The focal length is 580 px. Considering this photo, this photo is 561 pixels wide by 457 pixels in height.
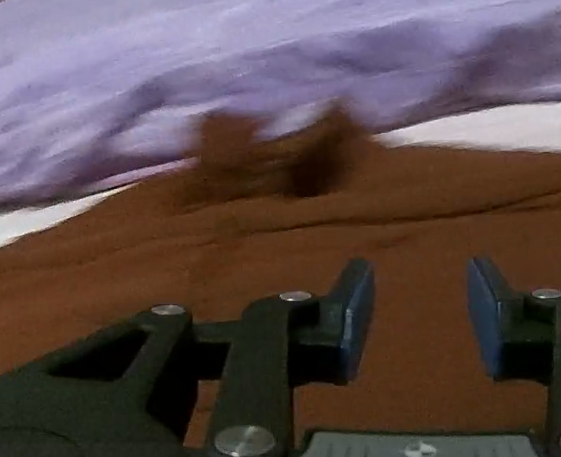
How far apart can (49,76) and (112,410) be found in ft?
2.99

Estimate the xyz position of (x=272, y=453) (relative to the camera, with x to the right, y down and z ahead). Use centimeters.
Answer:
(-0.2, 2.5, 6.1)

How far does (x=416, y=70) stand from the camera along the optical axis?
21.22 inches

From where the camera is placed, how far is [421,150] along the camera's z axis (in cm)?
43.5

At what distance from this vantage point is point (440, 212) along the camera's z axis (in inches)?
12.32

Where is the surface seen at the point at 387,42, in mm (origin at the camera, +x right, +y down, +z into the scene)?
(104, -185, 555)

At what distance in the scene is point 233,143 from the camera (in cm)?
43.5

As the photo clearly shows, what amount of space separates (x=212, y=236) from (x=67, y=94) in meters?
0.59

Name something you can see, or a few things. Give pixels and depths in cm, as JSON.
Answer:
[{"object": "duvet", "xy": [338, 31], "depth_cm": 59.0}]

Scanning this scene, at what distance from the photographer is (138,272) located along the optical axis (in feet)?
1.07

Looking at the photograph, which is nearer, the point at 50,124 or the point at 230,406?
the point at 230,406

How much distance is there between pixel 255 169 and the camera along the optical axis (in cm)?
42.7

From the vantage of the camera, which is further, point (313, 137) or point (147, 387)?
point (313, 137)

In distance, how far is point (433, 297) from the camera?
26.7 centimetres

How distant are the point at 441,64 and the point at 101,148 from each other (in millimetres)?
380

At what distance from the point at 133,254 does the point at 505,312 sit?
0.28 metres

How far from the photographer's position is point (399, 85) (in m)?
0.55

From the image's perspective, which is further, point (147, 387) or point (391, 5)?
point (391, 5)
